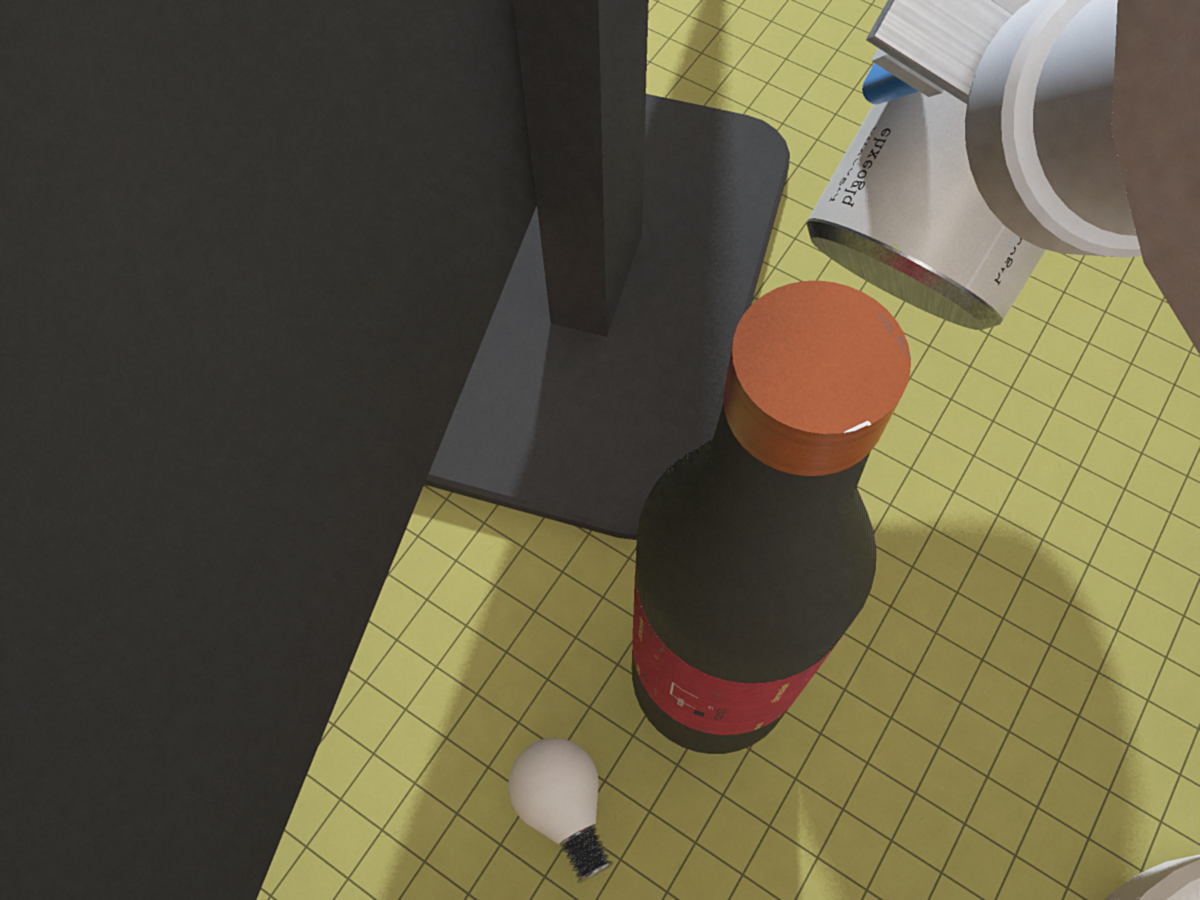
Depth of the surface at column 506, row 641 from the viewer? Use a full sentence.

In camera coordinates, the surface at column 506, row 641 has a depth of 15.3 in.

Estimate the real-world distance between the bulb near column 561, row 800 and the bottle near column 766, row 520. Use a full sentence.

The distance of the bulb near column 561, row 800 from the bottle near column 766, row 520 is about 6.8 in.

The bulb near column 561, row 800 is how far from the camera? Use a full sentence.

From the lens, the bulb near column 561, row 800 is about 13.2 in away.

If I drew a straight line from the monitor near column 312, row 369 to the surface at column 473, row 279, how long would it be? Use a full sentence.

A straight line from the monitor near column 312, row 369 to the surface at column 473, row 279 would be 4.2 in long.

